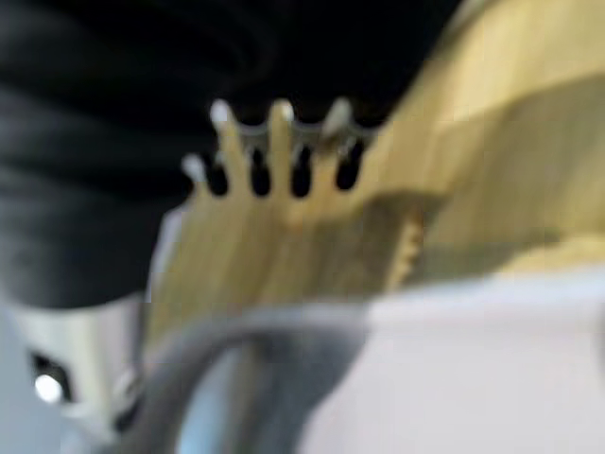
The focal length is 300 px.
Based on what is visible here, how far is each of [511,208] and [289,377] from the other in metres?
0.125

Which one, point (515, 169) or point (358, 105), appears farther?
point (515, 169)

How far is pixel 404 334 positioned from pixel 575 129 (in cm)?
10.1

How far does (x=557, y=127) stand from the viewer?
11.6 centimetres

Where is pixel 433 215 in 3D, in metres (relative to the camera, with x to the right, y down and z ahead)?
(0.074, -0.013, 0.153)

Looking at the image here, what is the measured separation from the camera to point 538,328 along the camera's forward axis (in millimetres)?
92

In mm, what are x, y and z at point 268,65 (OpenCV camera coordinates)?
(-4, -39, 66)

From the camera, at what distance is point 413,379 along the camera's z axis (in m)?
0.115

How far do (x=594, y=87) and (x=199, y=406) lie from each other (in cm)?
22.2

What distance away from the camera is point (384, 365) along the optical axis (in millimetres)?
123

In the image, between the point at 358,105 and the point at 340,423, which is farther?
the point at 340,423

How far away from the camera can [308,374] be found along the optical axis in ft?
0.476

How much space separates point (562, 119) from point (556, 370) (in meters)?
0.094

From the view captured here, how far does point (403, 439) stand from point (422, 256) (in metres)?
0.080

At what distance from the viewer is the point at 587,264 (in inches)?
3.85

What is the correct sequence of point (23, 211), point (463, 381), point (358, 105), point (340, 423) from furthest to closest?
point (340, 423)
point (463, 381)
point (358, 105)
point (23, 211)

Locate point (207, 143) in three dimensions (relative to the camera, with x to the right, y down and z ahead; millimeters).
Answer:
(-19, -24, 72)

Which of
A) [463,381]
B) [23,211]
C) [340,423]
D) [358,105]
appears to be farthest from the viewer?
[340,423]

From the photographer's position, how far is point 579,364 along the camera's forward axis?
0.283 ft

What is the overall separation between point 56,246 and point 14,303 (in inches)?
1.60

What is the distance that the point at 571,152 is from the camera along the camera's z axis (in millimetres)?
111

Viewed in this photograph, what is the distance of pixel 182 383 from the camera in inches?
5.89

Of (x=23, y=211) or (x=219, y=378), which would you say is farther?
(x=219, y=378)
